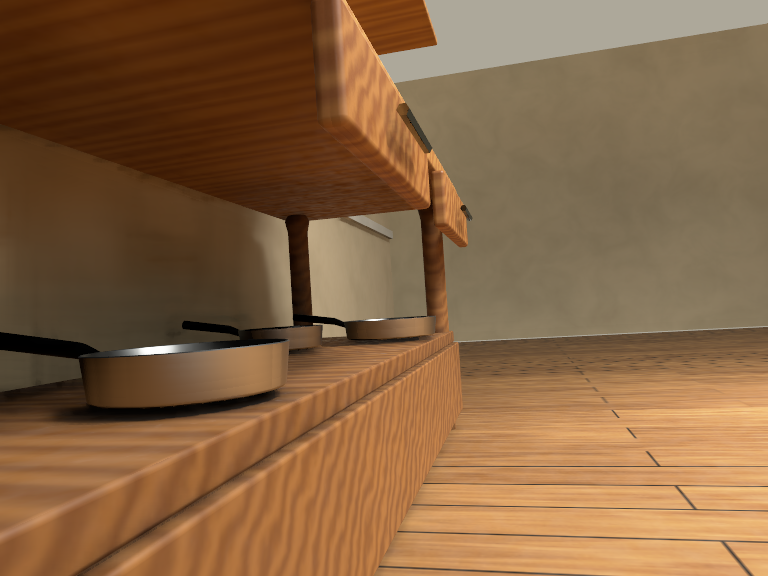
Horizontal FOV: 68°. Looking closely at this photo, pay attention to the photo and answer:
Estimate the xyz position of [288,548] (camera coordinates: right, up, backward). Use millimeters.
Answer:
(-85, -233, -506)

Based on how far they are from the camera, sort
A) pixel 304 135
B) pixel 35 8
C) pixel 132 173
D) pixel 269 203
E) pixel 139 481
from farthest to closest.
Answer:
pixel 269 203, pixel 132 173, pixel 304 135, pixel 35 8, pixel 139 481

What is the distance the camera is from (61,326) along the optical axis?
1.231 meters

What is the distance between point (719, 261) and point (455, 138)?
3.004 m

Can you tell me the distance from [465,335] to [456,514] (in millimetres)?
5220

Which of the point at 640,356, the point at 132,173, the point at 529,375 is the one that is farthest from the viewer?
the point at 640,356

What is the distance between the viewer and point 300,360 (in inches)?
43.28

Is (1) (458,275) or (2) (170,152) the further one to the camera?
(1) (458,275)

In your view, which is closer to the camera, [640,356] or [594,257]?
[640,356]

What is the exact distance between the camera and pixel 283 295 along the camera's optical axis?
7.872ft

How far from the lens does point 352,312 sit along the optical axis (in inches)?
132.42

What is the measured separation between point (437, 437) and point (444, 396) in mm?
182

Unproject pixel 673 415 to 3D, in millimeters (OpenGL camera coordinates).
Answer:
(949, -418, -1855)

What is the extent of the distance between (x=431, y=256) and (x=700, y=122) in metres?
5.198

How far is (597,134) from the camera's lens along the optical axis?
5.989 metres

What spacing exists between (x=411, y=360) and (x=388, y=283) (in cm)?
315.7

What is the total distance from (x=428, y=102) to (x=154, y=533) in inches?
256.33

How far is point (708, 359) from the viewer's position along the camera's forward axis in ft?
10.670

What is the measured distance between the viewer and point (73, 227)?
128.5 cm

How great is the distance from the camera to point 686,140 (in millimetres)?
5786

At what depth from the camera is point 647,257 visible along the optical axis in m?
5.849

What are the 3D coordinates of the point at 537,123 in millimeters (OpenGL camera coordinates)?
(1664, 1784, -6136)
